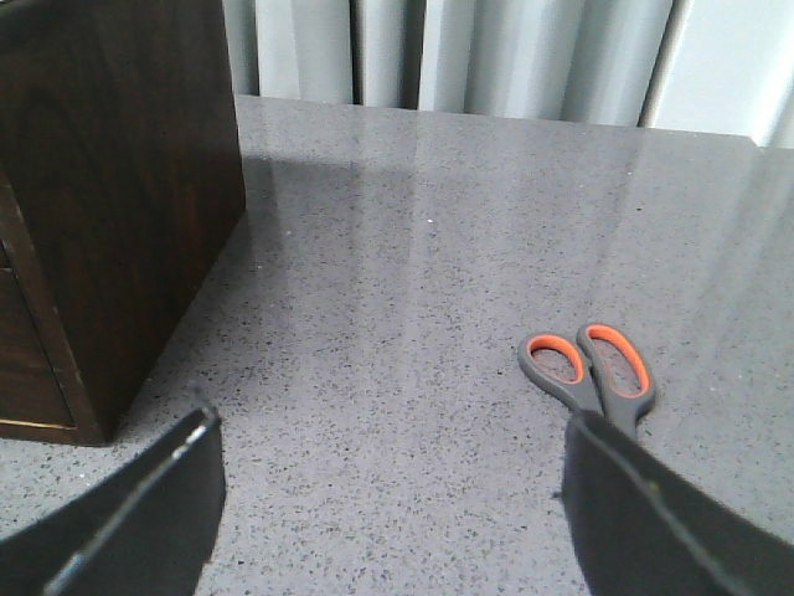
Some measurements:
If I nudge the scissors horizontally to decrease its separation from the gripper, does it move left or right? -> left
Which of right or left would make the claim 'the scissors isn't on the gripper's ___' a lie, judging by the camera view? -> right
